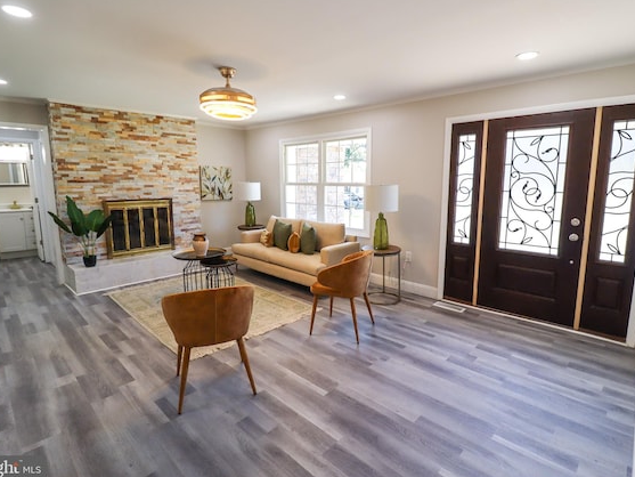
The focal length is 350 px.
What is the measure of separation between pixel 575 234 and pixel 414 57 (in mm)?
2234

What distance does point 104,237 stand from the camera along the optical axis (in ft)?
16.8

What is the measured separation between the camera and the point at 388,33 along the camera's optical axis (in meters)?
2.42

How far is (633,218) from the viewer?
9.41 ft

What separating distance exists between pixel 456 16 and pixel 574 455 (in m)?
2.66

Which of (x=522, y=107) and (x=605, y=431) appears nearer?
(x=605, y=431)

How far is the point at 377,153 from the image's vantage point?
4.68m

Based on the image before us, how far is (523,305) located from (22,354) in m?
4.77

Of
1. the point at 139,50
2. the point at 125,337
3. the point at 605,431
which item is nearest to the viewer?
the point at 605,431

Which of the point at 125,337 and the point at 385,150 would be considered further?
the point at 385,150

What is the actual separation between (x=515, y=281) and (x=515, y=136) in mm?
1523

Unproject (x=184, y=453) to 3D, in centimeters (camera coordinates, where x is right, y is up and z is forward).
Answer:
(-73, -118, 193)

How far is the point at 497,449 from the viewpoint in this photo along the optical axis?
74.5 inches

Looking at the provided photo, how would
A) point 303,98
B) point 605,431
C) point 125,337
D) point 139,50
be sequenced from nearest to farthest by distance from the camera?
1. point 605,431
2. point 139,50
3. point 125,337
4. point 303,98

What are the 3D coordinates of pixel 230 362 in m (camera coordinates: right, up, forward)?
(-0.71, -1.03, 2.90)

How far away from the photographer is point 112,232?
5120 mm

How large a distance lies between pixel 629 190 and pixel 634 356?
1.42 meters

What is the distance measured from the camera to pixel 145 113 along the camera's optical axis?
5.29 meters

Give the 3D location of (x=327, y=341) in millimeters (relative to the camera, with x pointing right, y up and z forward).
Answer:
(101, -955, 3198)

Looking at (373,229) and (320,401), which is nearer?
(320,401)

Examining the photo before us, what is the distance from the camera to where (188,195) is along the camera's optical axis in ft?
19.4

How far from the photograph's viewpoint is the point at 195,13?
217 cm

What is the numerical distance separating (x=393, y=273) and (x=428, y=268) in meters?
0.53
